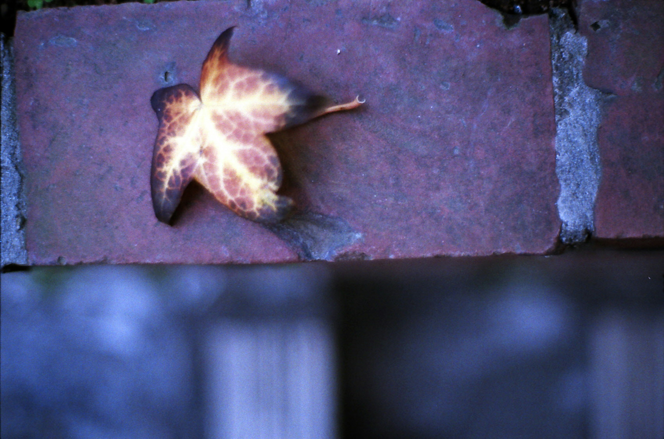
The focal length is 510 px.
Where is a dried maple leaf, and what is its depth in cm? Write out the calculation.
Location: (228, 137)
Edge pixels: (154, 208), (285, 79)
Apparent size = sqrt((285 - 154)^2 + (208 - 79)^2) = 184 px
Real size ≈ 6.7 cm
Distance from the camera = focal length * real size / apparent size = 510 * 6.7 / 184 = 18.6 cm
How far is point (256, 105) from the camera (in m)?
0.183
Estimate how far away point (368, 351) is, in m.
0.245
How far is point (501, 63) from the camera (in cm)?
19.3
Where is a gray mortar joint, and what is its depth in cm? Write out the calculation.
Location: (575, 129)
Edge pixels: (565, 10), (581, 241)
Apparent size = sqrt((581 - 565)^2 + (241 - 10)^2) = 232 px
Real size ≈ 8.7 cm
Distance from the camera = focal length * real size / apparent size = 510 * 8.7 / 232 = 19.1 cm
